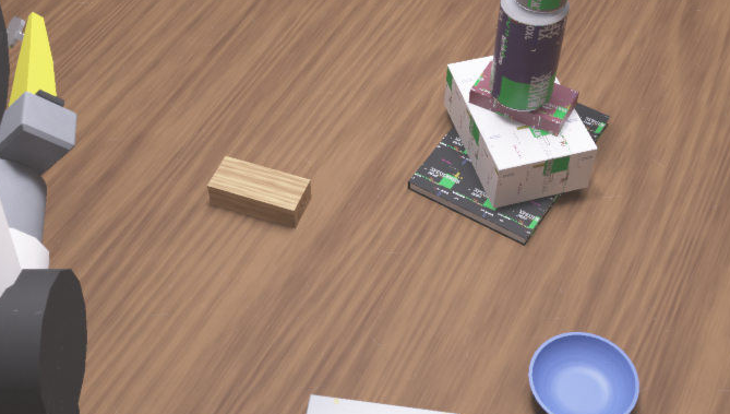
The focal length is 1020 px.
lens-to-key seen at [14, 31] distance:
83.3 centimetres
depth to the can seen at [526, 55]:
98.4 centimetres
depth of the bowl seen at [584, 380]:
95.2 centimetres
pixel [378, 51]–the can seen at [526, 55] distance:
30.0 centimetres
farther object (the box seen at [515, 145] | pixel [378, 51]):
Pixel [378, 51]
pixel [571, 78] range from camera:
121.7 centimetres
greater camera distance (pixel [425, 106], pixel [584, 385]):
Pixel [425, 106]
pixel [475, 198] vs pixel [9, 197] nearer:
Pixel [9, 197]
